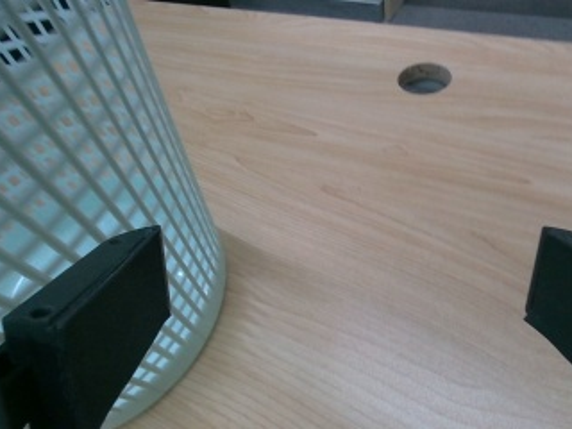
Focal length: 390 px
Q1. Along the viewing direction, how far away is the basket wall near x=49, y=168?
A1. 12.0 cm.

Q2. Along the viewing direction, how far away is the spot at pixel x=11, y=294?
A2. 12.8 cm.

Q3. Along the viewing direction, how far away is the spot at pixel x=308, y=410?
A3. 21.8 cm.

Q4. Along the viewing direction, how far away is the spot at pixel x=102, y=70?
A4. 13.4 cm.

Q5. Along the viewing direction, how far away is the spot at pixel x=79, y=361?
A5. 6.5 cm.

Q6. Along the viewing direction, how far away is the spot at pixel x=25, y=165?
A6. 10.8 cm.

